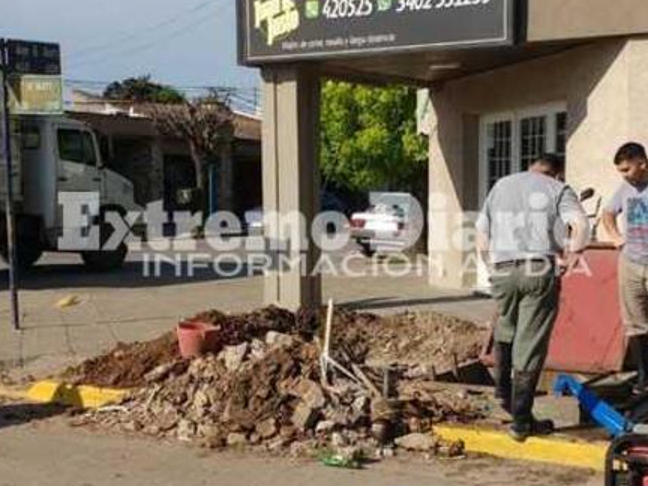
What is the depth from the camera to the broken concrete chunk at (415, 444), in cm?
647.7
